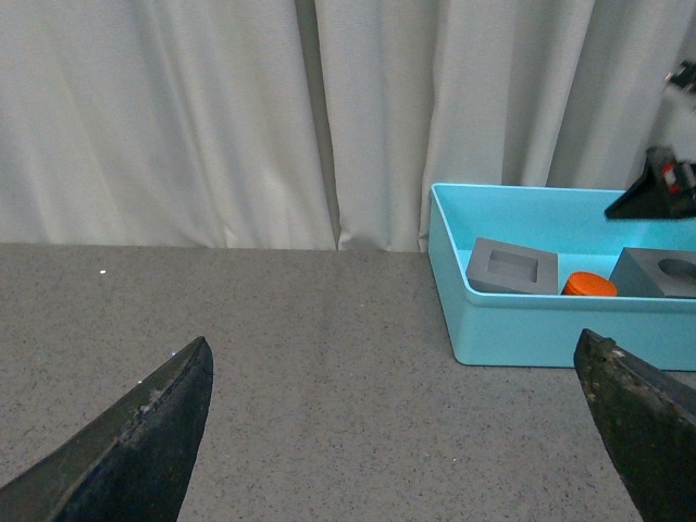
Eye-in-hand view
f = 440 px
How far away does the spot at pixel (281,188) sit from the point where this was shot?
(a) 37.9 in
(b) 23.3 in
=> b
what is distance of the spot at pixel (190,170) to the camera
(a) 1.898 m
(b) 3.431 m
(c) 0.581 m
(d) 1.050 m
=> c
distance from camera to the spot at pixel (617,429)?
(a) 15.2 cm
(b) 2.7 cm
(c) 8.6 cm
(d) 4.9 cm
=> c
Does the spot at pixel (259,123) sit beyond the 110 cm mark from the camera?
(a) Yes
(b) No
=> b
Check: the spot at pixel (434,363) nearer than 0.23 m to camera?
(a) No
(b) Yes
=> a
